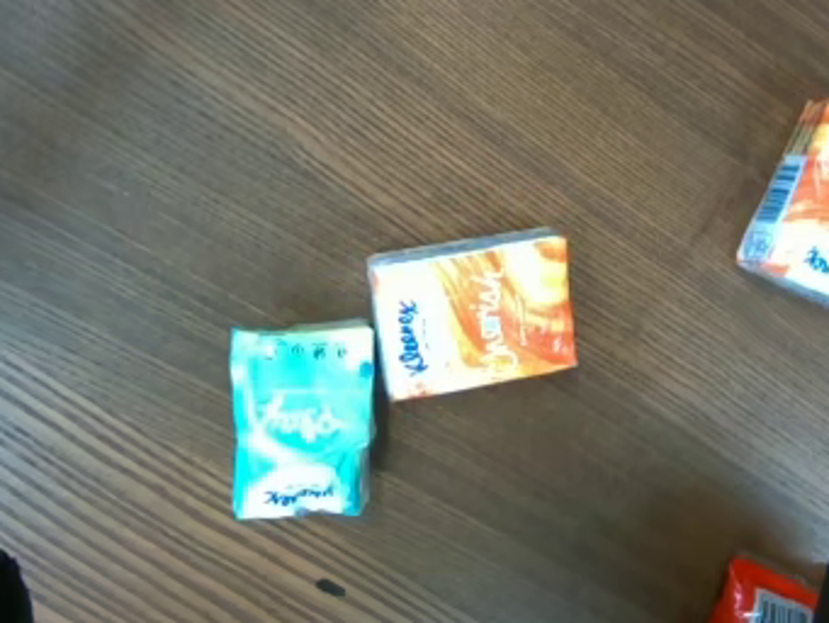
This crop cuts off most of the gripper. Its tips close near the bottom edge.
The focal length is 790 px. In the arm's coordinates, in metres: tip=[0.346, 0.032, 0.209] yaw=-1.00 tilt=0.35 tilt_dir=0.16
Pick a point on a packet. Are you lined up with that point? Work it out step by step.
Packet: pixel (302, 371)
Where the gripper would land: (345, 335)
Error right in the image ≈ -0.015 m
Error up in the image ≈ -0.012 m
Image right, in the arm's axes = (cos(yaw), sin(yaw)) = (cos(-1.00), sin(-1.00)) = (0.540, -0.841)
Image up, in the arm's axes = (-sin(yaw), cos(yaw)) = (0.841, 0.540)
Move = error right · image right + error up · image up = -0.015 · (0.540, -0.841) + (-0.012) · (0.841, 0.540) = (-0.018, 0.006) m
Target = tip + move = (0.346, 0.032) + (-0.018, 0.006) = (0.328, 0.038) m
Distance to move = √((-0.018)² + 0.006²) = 0.019 m
Lined up (within 0.02 m)? 0.019 < 0.02, so yes
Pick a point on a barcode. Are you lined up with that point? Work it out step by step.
Barcode: pixel (781, 619)
Where the gripper would land: (345, 335)
Error right in the image ≈ 0.180 m
Error up in the image ≈ -0.123 m
Image right, in the arm's axes = (cos(yaw), sin(yaw)) = (cos(-1.00), sin(-1.00)) = (0.540, -0.841)
Image up, in the arm's axes = (-sin(yaw), cos(yaw)) = (0.841, 0.540)
Move = error right · image right + error up · image up = 0.180 · (0.540, -0.841) + (-0.123) · (0.841, 0.540) = (-0.006, -0.218) m
Target = tip + move = (0.346, 0.032) + (-0.006, -0.218) = (0.340, -0.186) m
Distance to move = √((-0.006)² + (-0.218)²) = 0.218 m
Lined up (within 0.02 m)? 0.218 ≥ 0.02, so no
